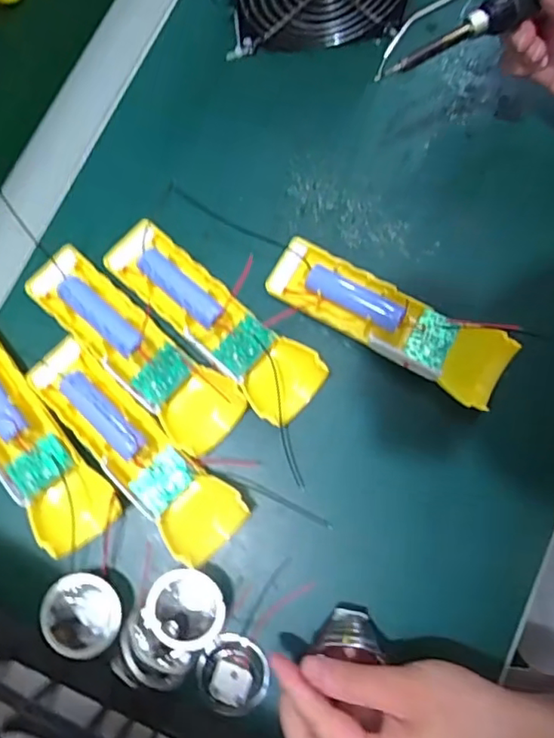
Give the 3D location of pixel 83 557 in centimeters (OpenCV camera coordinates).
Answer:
(-12.5, 12.2, 37.6)

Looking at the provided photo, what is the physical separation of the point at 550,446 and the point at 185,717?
27.8cm

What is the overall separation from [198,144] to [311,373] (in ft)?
0.63

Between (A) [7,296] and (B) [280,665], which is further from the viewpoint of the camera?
(A) [7,296]

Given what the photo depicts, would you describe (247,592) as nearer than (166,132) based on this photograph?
Yes

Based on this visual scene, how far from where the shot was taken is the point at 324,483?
1.229ft

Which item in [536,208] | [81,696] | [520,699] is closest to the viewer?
[520,699]

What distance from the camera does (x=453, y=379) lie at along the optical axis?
376 mm

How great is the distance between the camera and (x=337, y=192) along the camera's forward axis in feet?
1.36

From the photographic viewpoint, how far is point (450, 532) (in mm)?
367

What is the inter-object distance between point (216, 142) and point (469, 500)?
1.001ft

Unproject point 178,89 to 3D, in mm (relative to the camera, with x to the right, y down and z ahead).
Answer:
(-74, -209, 434)

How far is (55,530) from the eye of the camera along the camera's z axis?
1.164 ft

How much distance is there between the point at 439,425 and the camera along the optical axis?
1.235ft

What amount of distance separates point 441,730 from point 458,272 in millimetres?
271

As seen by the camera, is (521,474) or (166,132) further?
(166,132)

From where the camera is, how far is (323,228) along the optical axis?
0.41m

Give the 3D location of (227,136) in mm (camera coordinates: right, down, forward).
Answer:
(-36, -171, 428)

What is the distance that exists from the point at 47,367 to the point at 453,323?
0.866ft

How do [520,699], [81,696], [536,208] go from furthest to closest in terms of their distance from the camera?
[536,208], [81,696], [520,699]

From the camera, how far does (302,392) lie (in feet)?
1.23

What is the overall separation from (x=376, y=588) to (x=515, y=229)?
0.848ft

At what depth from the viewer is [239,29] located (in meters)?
0.42
